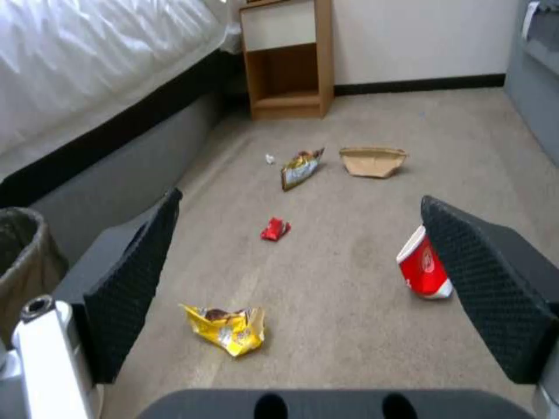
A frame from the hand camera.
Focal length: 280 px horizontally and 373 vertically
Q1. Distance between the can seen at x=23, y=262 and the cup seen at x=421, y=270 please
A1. 605 mm.

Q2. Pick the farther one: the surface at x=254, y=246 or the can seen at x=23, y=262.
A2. The surface at x=254, y=246.

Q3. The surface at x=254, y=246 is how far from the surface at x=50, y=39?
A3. 601 mm.

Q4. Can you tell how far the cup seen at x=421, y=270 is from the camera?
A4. 532 mm.

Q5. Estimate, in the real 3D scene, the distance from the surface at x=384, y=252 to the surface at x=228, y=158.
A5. 748 mm.

